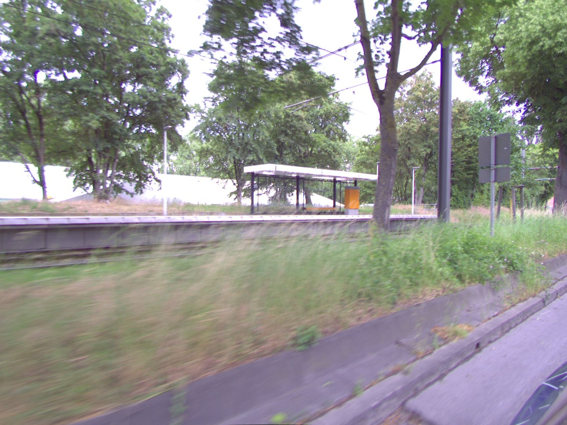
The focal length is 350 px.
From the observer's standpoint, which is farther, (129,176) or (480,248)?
(129,176)

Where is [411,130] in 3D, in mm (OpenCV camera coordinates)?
(12226, -7498, 33954)

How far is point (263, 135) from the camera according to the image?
21636 millimetres

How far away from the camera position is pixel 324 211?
79.8ft

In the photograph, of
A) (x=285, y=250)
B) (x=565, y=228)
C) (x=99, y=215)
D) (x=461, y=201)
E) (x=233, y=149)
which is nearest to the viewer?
(x=285, y=250)

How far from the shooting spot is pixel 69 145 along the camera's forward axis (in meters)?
19.5

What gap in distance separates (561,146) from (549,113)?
2.25 m

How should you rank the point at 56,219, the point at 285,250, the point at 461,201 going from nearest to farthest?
the point at 285,250 < the point at 56,219 < the point at 461,201

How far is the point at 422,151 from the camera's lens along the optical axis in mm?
33535

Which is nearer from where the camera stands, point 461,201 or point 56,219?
point 56,219

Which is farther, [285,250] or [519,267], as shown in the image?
[519,267]

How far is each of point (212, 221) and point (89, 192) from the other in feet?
38.4

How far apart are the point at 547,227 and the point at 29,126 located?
2101 centimetres

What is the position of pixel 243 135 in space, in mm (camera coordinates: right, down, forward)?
(-2555, -4747, 22357)

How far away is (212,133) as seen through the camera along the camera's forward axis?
20.8 metres

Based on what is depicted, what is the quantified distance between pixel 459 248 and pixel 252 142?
685 inches

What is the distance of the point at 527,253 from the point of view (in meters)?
6.83

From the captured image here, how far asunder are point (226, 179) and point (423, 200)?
22.9 metres

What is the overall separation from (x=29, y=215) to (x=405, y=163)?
114ft

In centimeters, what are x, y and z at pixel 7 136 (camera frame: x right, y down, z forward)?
(-1251, -331, 1547)

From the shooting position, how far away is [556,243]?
925cm

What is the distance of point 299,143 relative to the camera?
82.2 ft

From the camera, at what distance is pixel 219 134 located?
23.8 meters
